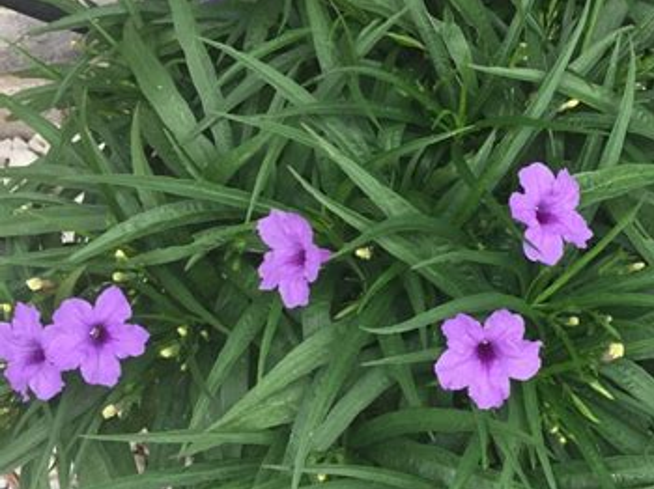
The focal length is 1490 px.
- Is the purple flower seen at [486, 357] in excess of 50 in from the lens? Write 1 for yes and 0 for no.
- 0
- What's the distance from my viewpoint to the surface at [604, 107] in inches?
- It's 31.3 in away.
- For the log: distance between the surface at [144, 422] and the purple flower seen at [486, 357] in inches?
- Around 8.3 in.
